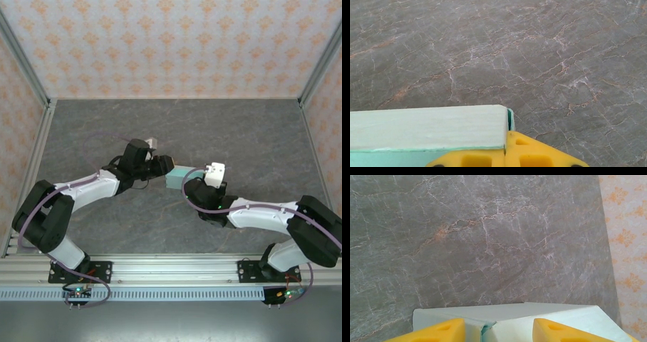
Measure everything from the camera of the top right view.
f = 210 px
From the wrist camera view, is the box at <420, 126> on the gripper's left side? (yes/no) yes
